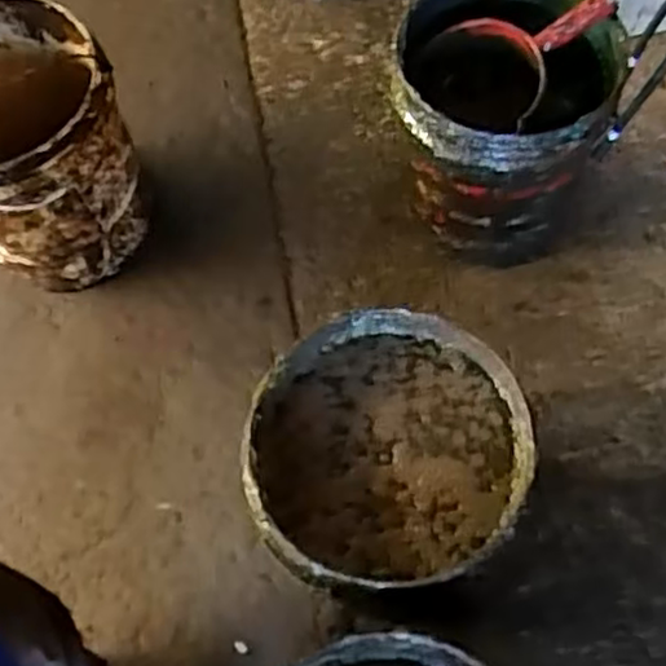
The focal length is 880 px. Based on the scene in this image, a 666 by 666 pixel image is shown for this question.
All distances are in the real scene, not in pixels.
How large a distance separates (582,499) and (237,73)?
1.009 metres

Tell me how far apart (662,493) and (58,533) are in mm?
880

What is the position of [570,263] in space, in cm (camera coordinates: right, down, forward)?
(40.5, -11.9, 147.5)

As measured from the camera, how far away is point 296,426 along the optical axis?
39.14 inches

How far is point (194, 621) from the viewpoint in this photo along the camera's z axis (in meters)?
1.239

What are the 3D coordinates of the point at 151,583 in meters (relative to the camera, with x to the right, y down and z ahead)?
(-0.254, 0.352, 1.259)

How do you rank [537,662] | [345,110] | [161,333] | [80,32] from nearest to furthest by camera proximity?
[537,662] → [80,32] → [161,333] → [345,110]

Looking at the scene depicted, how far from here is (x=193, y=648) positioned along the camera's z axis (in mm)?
1220

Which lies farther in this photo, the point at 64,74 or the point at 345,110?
the point at 345,110

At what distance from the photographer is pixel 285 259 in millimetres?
1488

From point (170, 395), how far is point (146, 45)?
747mm

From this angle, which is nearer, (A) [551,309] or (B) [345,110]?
(A) [551,309]

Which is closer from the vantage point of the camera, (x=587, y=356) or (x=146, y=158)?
(x=587, y=356)

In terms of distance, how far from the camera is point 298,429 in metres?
0.993

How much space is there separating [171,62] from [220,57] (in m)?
0.096

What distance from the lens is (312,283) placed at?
1463 millimetres

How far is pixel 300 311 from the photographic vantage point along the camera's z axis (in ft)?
4.763

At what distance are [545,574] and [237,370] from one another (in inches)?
21.65

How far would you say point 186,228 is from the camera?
1676mm

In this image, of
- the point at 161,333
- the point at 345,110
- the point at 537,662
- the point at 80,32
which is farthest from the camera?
the point at 345,110

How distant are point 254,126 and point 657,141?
2.423 feet

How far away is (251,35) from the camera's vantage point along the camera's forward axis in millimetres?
1724

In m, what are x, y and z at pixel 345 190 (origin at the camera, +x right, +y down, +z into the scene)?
(0.023, -0.250, 1.527)
